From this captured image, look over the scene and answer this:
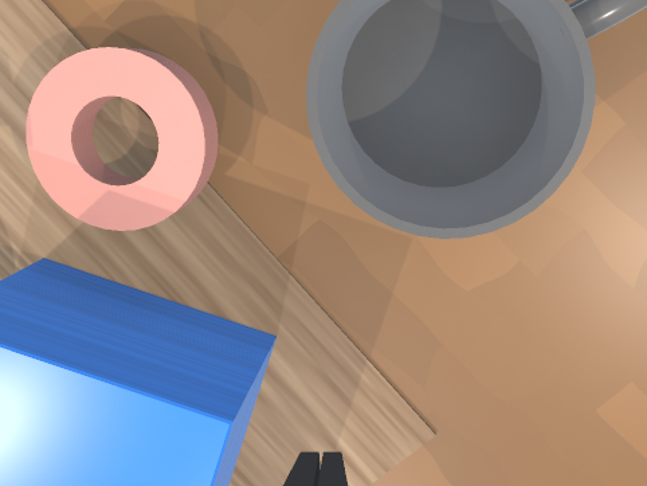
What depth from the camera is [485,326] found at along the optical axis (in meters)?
0.304

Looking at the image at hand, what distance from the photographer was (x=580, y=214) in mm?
289

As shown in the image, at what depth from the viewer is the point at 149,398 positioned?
239mm

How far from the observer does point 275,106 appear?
294mm

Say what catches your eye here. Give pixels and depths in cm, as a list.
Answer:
- box (86, 420): 24.4 cm
- mug (461, 86): 28.0 cm

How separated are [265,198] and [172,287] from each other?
52mm

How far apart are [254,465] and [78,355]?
10.8 cm

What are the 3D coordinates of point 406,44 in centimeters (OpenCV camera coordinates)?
(3.0, -7.1, 27.9)

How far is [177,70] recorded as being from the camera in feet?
0.929

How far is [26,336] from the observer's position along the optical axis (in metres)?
0.251

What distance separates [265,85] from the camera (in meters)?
0.292

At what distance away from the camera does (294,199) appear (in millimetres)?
301

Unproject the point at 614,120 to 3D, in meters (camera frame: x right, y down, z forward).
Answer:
(0.106, -0.045, 0.280)

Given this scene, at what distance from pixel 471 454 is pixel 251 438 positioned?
91 millimetres
